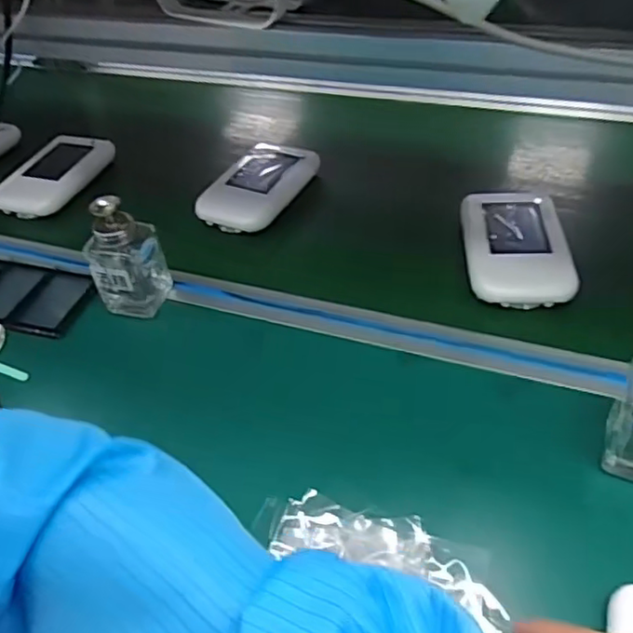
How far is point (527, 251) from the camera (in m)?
0.598
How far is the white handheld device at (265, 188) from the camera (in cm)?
73.1
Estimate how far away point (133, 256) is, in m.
0.560
